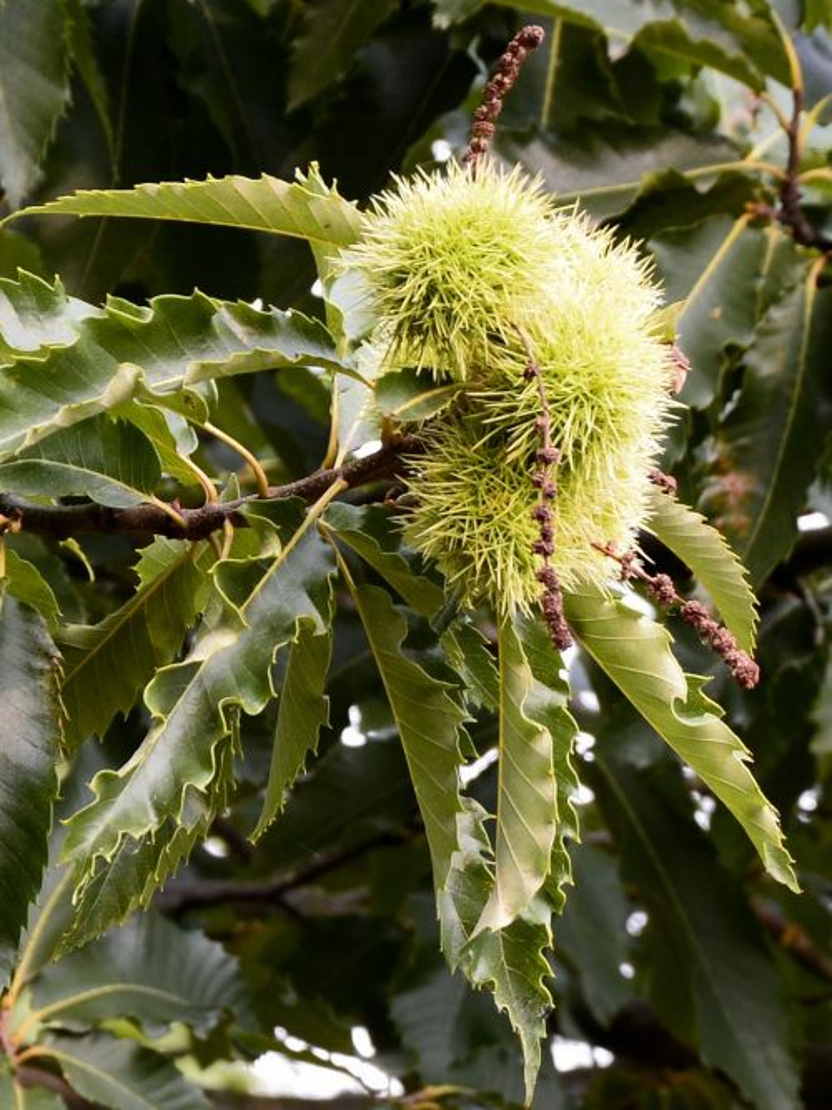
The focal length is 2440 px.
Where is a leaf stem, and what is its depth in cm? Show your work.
Location: (242, 455)
Opposite edges: (207, 420), (267, 496)
Apparent size = sqrt((267 - 207)^2 + (496 - 420)^2) = 97 px
Physical size: about 3.1 cm
Depth = focal length * physical size / apparent size = 2440 * 3.1 / 97 = 78.0 cm
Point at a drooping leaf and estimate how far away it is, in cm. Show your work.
Location: (193, 731)
Opposite edges: (74, 941), (300, 508)
Apparent size = sqrt((300 - 74)^2 + (941 - 508)^2) = 488 px
Physical size: about 14.3 cm
Depth = focal length * physical size / apparent size = 2440 * 14.3 / 488 = 71.5 cm
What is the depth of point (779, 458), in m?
1.083
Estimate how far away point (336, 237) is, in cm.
76.6
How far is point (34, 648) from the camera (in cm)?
77.9
